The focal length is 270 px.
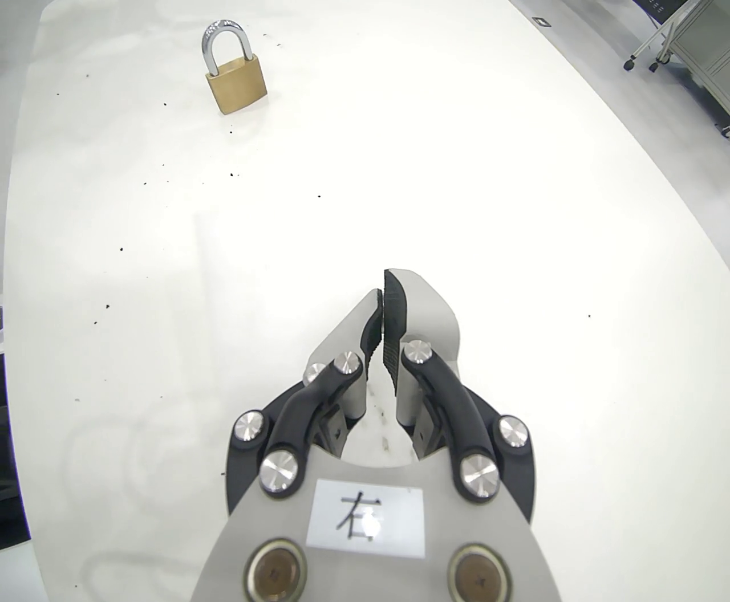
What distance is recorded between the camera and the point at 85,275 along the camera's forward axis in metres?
0.17

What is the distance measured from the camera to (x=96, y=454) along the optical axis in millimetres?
137

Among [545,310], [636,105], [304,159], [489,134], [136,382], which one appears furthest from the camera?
[636,105]

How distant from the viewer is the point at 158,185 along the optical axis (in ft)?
0.65

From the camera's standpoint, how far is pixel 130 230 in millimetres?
184

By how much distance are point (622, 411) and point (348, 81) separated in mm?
346

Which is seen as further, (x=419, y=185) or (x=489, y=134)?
(x=489, y=134)

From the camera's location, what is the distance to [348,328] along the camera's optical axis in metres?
0.10

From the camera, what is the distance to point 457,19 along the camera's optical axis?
0.32 m

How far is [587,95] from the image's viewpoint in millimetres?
293

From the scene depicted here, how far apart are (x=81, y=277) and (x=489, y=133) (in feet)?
1.13

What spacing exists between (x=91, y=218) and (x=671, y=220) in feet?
1.61

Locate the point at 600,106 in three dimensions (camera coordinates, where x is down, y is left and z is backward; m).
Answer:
(-0.202, -0.255, -0.289)

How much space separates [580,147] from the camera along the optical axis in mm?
256

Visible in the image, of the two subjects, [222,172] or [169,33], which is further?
[169,33]

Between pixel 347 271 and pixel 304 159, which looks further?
pixel 304 159

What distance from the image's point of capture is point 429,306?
0.09 metres

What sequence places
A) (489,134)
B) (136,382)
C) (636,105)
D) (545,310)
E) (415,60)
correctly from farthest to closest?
1. (636,105)
2. (415,60)
3. (489,134)
4. (545,310)
5. (136,382)

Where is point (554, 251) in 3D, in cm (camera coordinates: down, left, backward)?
(-2.7, -14.0, -20.8)

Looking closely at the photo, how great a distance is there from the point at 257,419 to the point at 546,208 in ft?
0.82

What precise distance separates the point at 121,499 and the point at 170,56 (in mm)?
375

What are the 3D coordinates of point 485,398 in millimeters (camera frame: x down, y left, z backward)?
(69, -70, -165)

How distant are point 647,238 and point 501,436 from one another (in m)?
0.27
